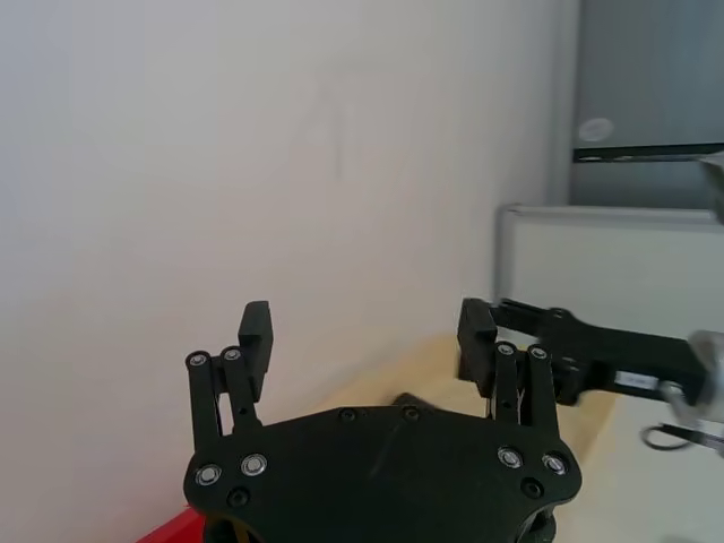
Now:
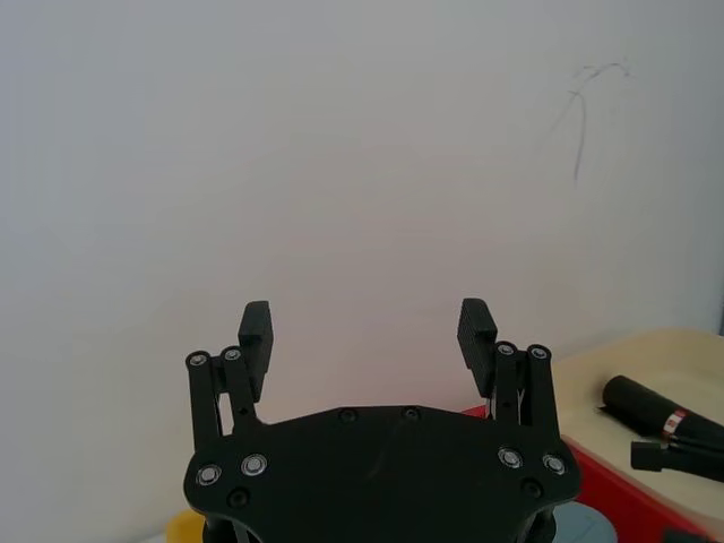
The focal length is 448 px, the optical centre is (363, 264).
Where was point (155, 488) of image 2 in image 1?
out of view
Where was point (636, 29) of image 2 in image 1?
[361, 28]
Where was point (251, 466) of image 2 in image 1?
on the gripper
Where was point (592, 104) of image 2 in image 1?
[323, 106]
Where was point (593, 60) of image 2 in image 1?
[317, 56]
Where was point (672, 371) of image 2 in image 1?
[433, 377]
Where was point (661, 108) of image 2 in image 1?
[397, 114]
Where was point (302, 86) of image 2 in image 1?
out of view
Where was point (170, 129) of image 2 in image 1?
out of view
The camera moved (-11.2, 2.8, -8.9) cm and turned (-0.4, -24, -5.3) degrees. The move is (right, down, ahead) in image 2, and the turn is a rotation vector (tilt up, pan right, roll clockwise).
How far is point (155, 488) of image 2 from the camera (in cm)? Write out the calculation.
In image 1: out of view, so can't triangulate
Depth by eye ≈ 41.2 cm
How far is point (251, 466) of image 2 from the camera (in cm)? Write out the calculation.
In image 1: it moves with the camera, so can't triangulate
Depth by eye ≈ 10.7 cm
